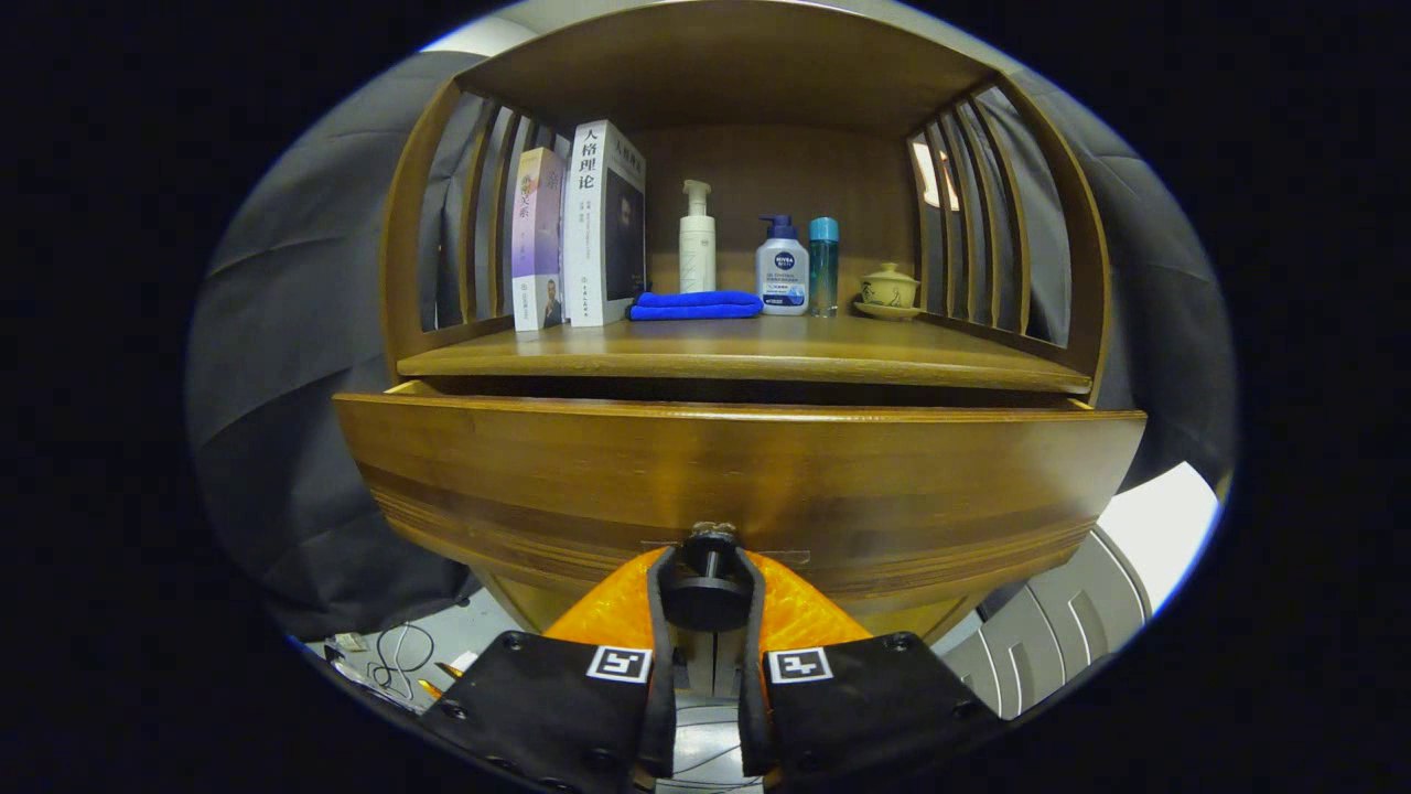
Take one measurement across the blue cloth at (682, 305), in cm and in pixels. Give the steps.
True size ≈ 13.3 cm
Endpoints: (630, 306), (762, 304)
Size in pixels = sqrt((762 - 630)^2 + (306 - 304)^2) = 132 px
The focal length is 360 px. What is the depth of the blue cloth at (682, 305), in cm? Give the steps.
Depth = focal length * true size / size in pixels = 360 * 13.3 / 132 = 36.3 cm
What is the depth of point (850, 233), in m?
0.441
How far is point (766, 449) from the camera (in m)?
0.135
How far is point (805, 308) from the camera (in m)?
0.398
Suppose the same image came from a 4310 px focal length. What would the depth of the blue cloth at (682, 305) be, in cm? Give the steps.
Depth = focal length * true size / size in pixels = 4310 * 13.3 / 132 = 434.3 cm
